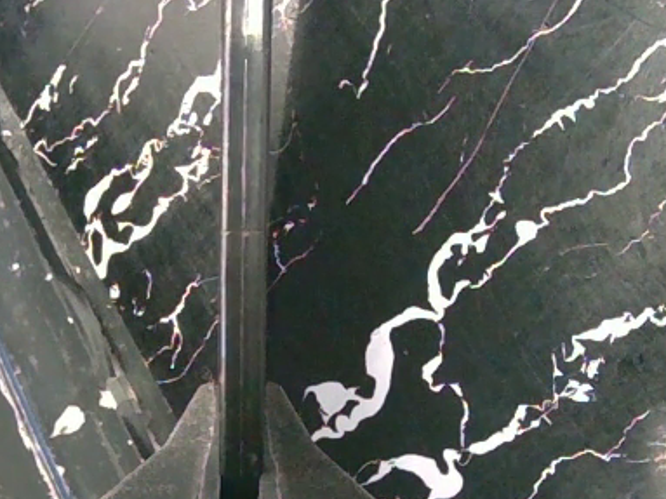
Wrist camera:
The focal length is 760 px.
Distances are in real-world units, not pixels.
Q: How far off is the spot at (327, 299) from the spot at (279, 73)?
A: Approx. 9.2 centimeters
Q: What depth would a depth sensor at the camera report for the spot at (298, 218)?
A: Approx. 29.9 centimeters
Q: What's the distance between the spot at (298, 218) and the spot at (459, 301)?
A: Approx. 7.3 centimeters
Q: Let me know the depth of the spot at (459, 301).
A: Approx. 26.4 centimeters
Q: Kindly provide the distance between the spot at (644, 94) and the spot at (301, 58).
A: Approx. 12.4 centimeters
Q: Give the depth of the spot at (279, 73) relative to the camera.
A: Approx. 30.3 centimeters
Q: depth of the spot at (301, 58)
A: Approx. 29.8 centimeters
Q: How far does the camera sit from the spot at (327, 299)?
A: Approx. 29.2 centimeters
